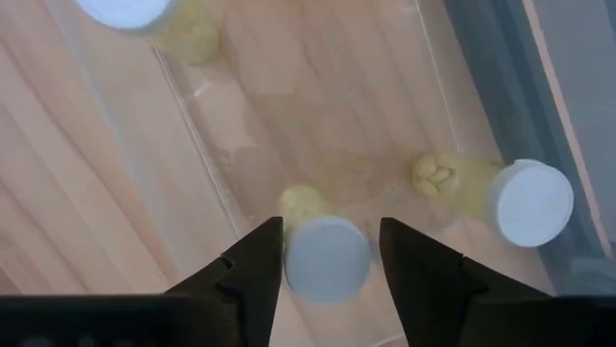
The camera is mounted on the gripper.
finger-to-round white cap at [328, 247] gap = 0.023 metres.
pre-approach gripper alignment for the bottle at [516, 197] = Right 0.049 metres, then up 0.019 metres.
